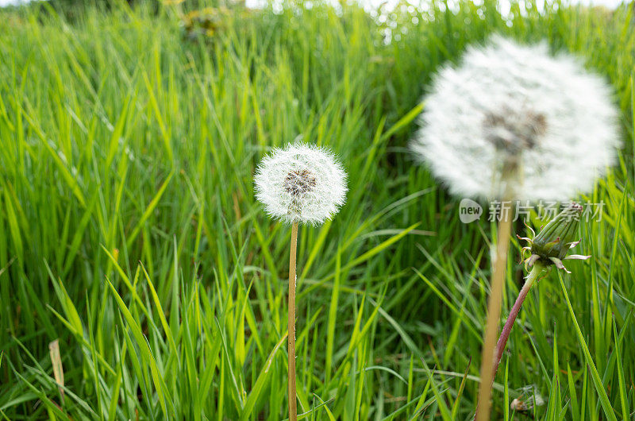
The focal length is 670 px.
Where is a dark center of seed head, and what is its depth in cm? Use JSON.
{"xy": [514, 129], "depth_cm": 16.2}
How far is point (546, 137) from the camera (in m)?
0.16
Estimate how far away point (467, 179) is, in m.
0.18
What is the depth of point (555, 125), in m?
0.17
